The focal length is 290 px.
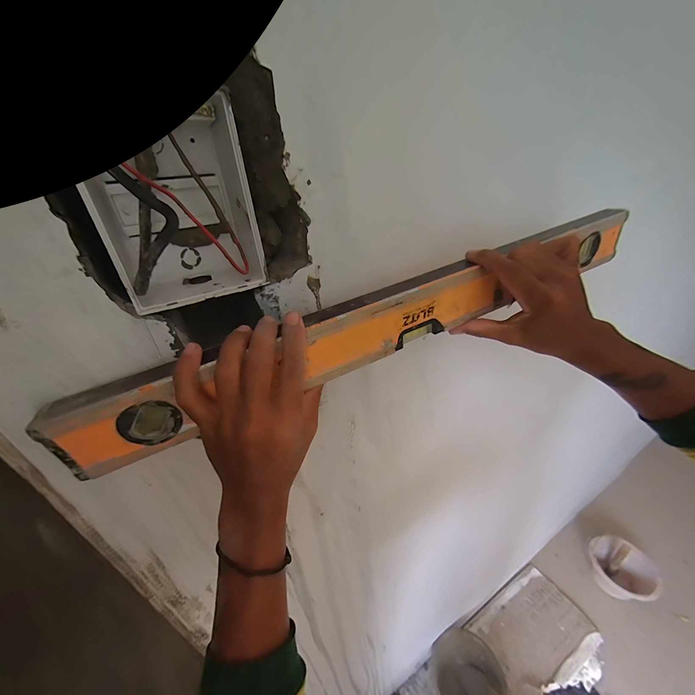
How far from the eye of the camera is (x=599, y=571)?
1.189 metres

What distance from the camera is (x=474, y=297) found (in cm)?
30.5

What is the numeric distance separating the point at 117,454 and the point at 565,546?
1812 millimetres

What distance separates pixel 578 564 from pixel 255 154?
1.889 metres

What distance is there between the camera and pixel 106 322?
21.0 cm

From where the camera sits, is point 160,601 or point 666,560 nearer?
point 160,601

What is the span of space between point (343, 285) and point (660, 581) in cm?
171.8

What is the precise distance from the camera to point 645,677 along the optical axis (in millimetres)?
1011

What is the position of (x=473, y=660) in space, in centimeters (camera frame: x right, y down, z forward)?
(47.8, 118.2, 110.5)

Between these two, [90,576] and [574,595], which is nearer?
[90,576]

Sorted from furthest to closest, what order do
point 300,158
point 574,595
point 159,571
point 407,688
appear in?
point 574,595, point 407,688, point 159,571, point 300,158

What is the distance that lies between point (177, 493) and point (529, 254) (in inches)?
16.52

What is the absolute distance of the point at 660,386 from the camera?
0.279 m

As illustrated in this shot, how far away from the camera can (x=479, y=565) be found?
109.2 cm

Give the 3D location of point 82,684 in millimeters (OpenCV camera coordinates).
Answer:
(-193, 245, 213)

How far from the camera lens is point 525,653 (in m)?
1.101

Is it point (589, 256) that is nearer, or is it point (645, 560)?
point (589, 256)

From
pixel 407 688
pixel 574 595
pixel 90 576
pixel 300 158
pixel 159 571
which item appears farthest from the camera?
pixel 574 595

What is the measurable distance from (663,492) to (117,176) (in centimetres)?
203.5

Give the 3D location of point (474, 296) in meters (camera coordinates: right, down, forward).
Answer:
(0.132, -0.053, 0.304)

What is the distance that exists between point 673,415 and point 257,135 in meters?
0.454

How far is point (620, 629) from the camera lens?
1122 millimetres

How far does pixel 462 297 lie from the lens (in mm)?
299
